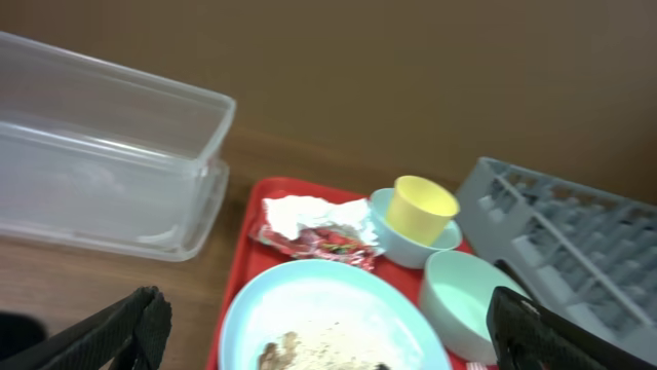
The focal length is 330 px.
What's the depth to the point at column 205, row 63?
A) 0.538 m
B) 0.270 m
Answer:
A
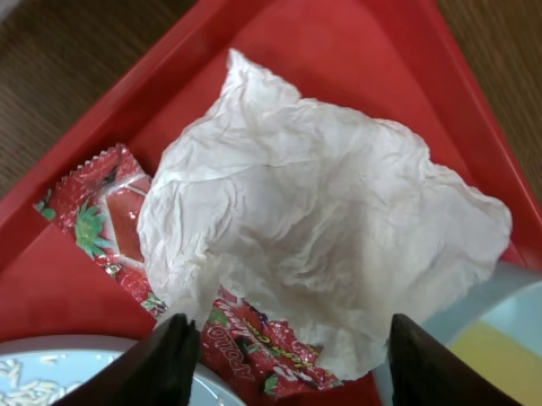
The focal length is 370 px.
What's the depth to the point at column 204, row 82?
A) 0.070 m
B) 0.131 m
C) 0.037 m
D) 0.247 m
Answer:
B
